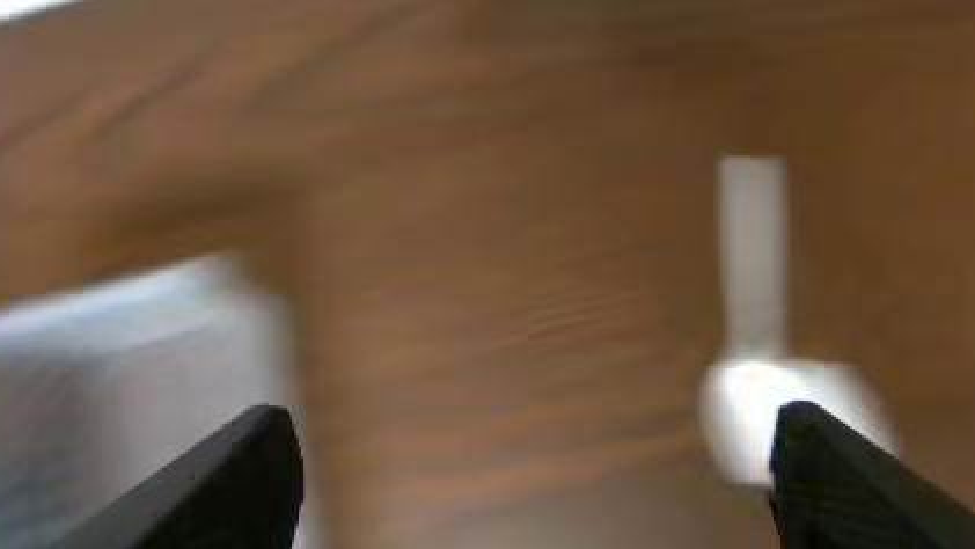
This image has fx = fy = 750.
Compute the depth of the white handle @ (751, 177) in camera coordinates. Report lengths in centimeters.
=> 40.9
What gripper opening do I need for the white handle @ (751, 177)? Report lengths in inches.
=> 1.3
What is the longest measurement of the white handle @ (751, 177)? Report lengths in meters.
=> 0.105
